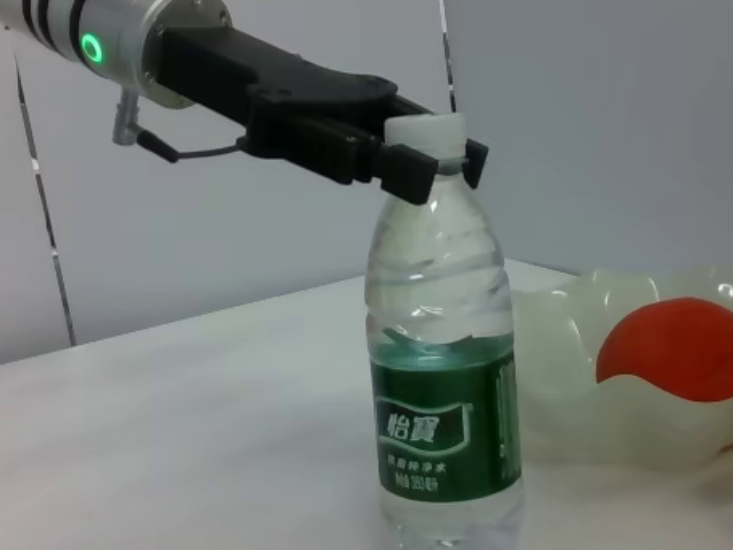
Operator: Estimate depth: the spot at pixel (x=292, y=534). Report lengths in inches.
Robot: around 18.9 inches
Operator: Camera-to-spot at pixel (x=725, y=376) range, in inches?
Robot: around 19.5 inches
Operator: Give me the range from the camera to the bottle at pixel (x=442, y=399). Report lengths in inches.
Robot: around 14.9 inches
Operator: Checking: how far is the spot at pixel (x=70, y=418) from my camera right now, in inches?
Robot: around 27.4 inches
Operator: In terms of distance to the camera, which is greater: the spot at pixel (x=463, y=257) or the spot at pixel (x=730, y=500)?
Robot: the spot at pixel (x=730, y=500)
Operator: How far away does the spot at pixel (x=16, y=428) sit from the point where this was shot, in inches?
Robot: around 27.2 inches
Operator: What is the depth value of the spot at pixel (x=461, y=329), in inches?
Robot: around 14.8 inches
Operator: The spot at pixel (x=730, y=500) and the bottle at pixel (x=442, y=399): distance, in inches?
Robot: around 6.5 inches
